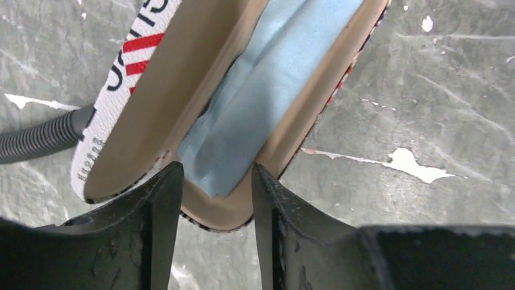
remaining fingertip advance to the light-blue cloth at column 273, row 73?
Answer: 3.9 centimeters
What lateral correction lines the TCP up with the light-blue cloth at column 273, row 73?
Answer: right: 2.9 centimeters
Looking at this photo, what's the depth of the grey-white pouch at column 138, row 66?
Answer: 9.8 centimeters
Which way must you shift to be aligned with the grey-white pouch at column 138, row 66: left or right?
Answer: left
